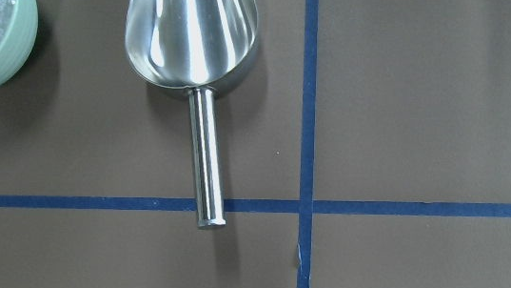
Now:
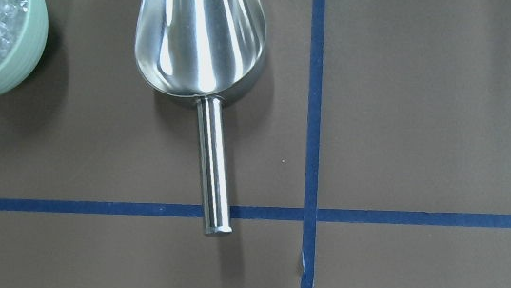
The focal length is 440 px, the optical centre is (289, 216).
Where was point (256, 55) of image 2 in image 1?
[248, 45]
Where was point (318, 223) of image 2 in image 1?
[314, 215]
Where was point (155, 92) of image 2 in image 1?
[147, 85]
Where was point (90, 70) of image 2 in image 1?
[82, 63]
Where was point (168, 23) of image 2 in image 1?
[159, 14]
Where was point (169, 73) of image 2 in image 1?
[161, 65]
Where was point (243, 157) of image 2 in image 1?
[237, 150]
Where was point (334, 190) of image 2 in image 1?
[330, 181]
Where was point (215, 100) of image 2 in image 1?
[207, 91]
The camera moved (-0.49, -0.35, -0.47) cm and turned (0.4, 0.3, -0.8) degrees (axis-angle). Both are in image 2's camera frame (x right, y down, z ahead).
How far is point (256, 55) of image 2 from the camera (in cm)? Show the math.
Match in image 1: (248, 45)
Lens distortion: small
Corrected for the turn = (248, 45) rotated by (-0.4, -0.3, 0.8) degrees = (248, 48)
Shift in x = 248 - 256 = -8 px, too small to triangulate
Depth by eye ≈ 32.3 cm
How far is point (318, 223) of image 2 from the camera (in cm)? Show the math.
Match in image 1: (314, 215)
Lens distortion: small
Corrected for the turn = (314, 215) rotated by (-0.4, -0.3, 0.8) degrees = (312, 218)
Shift in x = 312 - 318 = -6 px, too small to triangulate
Depth by eye ≈ 34.1 cm
